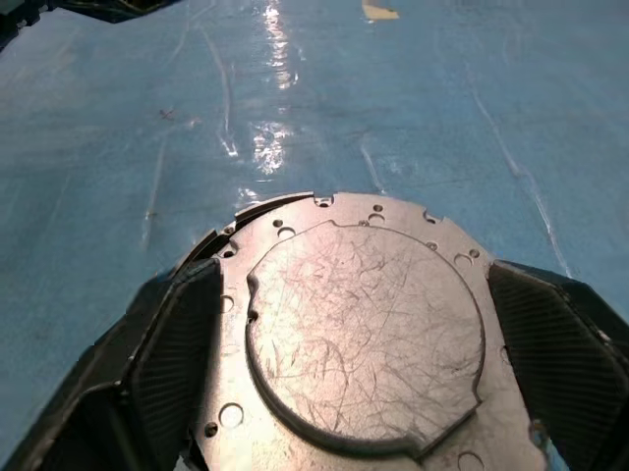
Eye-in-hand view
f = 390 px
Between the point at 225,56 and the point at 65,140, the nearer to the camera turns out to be the point at 65,140.
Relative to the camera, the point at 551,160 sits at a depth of 19 centimeters.
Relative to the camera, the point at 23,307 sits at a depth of 14 centimeters.
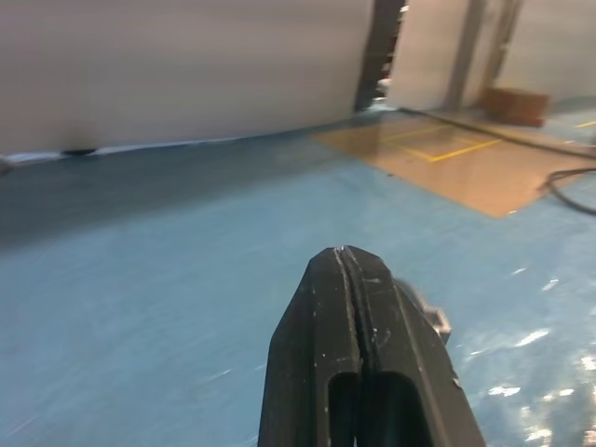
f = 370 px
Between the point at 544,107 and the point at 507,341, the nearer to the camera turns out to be the point at 507,341.
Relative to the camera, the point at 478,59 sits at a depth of 85 centimeters.
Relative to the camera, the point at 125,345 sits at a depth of 22 centimeters.
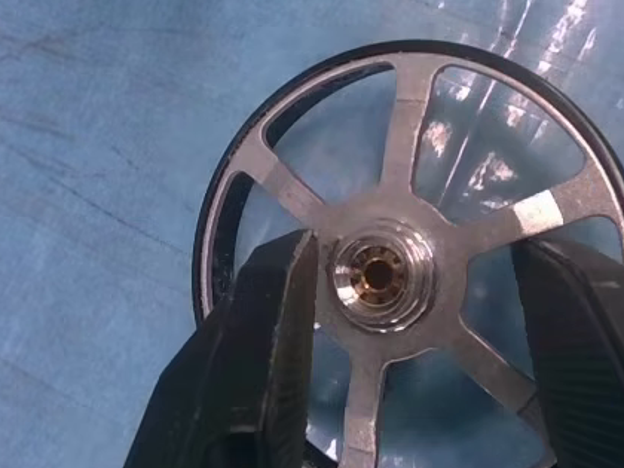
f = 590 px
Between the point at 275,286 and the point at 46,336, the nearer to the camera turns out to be the point at 275,286.
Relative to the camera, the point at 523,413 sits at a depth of 10 centimeters.
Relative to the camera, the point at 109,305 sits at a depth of 14 centimeters.
